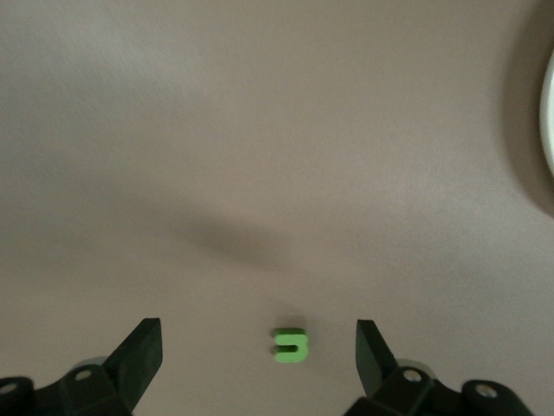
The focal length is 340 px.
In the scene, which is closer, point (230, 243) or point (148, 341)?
point (148, 341)

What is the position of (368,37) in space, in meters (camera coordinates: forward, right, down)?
(0.212, 0.056, -0.111)

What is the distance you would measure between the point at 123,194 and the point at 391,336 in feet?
0.725

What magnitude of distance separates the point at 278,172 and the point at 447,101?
0.121 meters

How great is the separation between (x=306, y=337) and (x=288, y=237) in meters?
0.075

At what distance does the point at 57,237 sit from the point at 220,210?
0.386ft

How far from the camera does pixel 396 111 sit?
8.70 inches

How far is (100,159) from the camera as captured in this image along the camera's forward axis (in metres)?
0.225

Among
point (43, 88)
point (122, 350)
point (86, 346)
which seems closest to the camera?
point (122, 350)

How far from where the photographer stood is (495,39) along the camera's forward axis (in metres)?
0.213

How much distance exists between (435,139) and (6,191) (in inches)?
11.62

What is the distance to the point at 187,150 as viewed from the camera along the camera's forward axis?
0.225 metres

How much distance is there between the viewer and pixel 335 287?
0.803 feet

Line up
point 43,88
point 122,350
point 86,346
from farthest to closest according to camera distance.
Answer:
1. point 86,346
2. point 43,88
3. point 122,350

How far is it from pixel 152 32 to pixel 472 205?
242 millimetres

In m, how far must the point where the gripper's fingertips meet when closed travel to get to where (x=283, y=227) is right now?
0.089

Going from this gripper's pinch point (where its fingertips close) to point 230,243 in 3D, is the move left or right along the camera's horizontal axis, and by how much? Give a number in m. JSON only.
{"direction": "left", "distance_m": 0.024}

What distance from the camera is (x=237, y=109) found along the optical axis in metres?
0.220

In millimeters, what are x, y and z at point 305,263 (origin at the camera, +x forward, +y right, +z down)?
(241, 19, 37)

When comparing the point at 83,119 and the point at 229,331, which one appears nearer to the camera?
the point at 83,119

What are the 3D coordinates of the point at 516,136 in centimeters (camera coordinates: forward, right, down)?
(22.5, 16.0, -5.1)

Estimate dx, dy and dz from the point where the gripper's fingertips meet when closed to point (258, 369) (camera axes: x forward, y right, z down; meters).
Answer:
(0.093, -0.006, 0.059)

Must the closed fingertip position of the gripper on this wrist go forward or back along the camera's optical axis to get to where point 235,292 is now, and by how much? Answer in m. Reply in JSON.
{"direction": "forward", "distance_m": 0.081}

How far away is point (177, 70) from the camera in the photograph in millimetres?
215

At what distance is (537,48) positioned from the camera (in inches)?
8.44

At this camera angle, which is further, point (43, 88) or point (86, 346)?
point (86, 346)

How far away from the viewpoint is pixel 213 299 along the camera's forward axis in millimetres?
246
